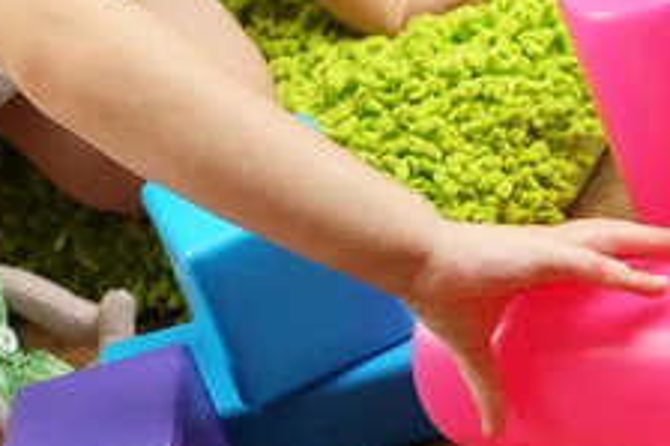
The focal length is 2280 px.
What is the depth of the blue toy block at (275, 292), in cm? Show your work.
Edge pixels: (143, 202), (412, 329)
Physical size ≈ 11.4 cm
Apparent size = √((412 − 143)² + (329 − 202)²) = 297 px
Depth = focal length × physical size / apparent size = 2280 × 11.4 / 297 = 87.5 cm
